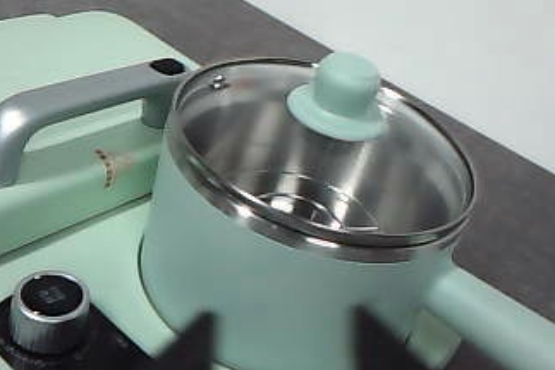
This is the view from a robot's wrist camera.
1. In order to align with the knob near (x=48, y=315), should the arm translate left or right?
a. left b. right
a
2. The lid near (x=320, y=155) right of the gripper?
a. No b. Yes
b
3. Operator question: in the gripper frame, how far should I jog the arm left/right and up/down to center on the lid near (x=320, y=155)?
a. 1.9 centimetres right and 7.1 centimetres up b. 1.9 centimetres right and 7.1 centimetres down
b
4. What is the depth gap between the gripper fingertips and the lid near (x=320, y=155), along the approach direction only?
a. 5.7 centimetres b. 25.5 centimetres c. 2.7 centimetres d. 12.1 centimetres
b
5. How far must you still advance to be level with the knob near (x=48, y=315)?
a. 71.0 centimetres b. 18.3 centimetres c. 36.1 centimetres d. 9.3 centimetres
b
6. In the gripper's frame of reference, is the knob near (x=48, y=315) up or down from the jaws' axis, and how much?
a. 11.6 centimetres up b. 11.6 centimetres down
b
